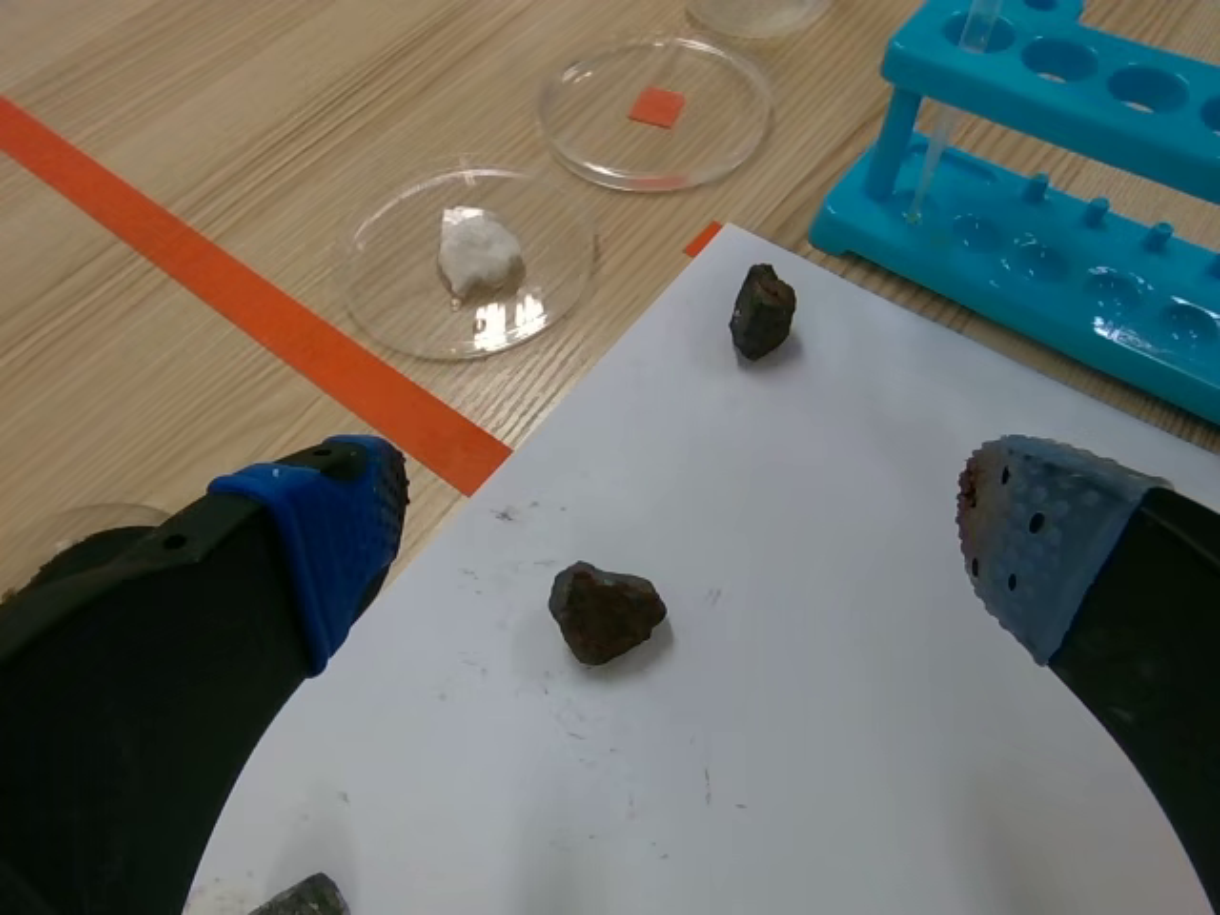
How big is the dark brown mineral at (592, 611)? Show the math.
True size ~ 2.4 cm
Edge pixels: (561, 629), (648, 581)
Apparent size = sqrt((648 - 561)**2 + (629 - 581)**2) = 99 px
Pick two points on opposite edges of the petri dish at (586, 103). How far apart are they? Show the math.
True size ~ 9.2 cm
Edge pixels: (542, 129), (771, 101)
Apparent size = sqrt((771 - 542)**2 + (129 - 101)**2) = 231 px
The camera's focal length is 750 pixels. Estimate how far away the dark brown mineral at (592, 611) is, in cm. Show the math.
Distance = focal length * true size / apparent size = 750 * 2.4 / 99 = 18.2 cm
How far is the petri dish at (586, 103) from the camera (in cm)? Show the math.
Distance = focal length * true size / apparent size = 750 * 9.2 / 231 = 29.9 cm
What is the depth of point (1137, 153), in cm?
17.8
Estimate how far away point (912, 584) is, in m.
0.200
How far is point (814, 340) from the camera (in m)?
0.241
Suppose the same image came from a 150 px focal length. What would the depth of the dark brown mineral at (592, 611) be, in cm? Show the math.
Distance = focal length * true size / apparent size = 150 * 2.4 / 99 = 3.6 cm
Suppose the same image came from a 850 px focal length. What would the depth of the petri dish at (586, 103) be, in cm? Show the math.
Distance = focal length * true size / apparent size = 850 * 9.2 / 231 = 33.9 cm
